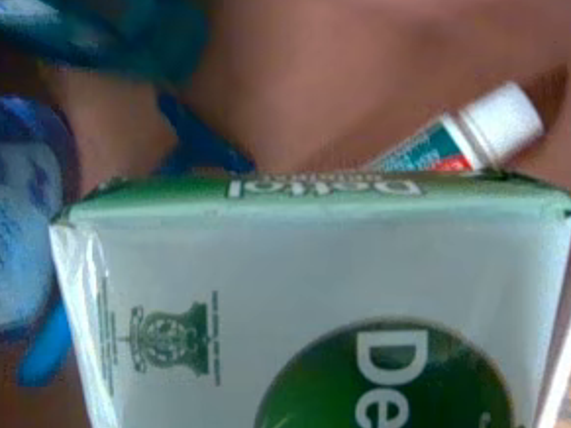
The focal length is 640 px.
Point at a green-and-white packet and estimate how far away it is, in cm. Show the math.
Position in the image: (311, 313)
Edge pixels: (83, 381), (540, 381)
Apparent span = 540 - 83 = 457 px
Physical span: about 4.7 cm
Distance from the camera = focal length * physical span / apparent span = 640 * 4.7 / 457 = 6.6 cm
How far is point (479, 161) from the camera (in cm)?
17.8
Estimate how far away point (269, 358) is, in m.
0.063
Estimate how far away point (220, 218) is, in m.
0.060
